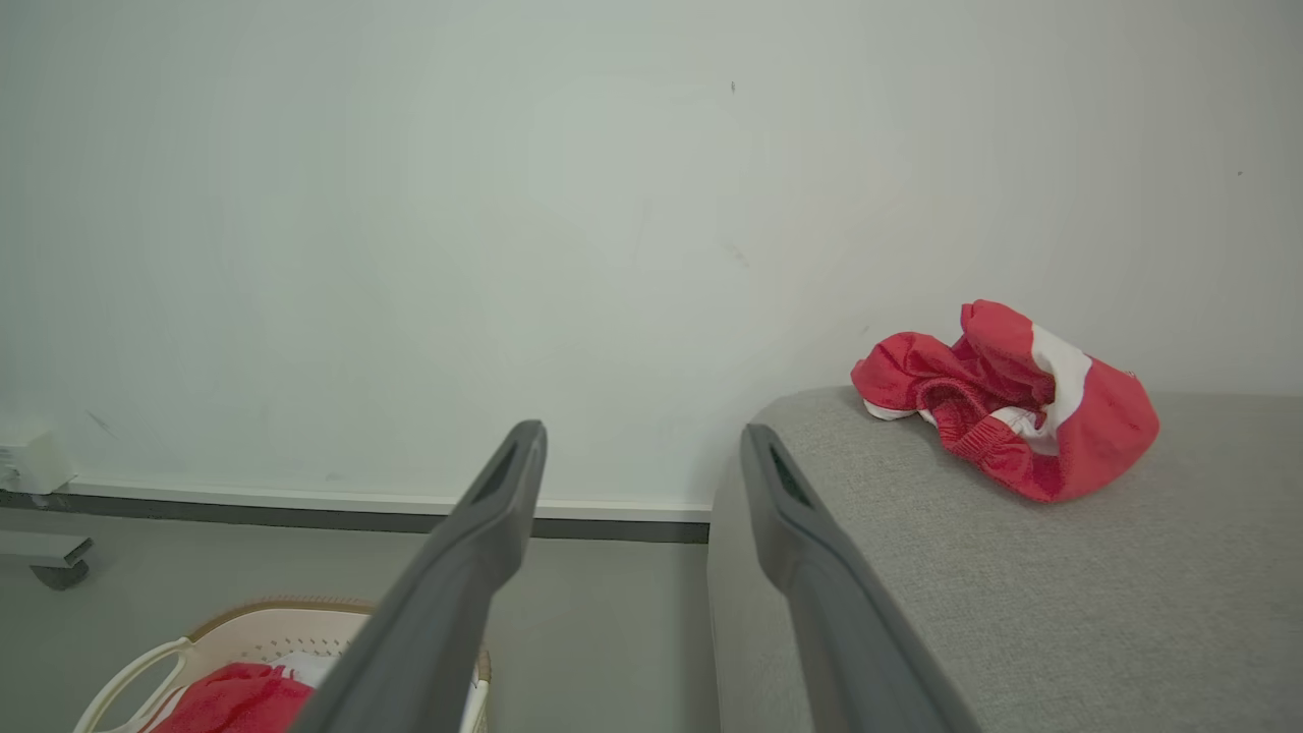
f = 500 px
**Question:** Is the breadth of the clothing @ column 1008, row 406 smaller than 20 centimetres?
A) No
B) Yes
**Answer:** B

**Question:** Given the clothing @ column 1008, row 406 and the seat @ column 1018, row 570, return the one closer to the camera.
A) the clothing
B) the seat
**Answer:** B

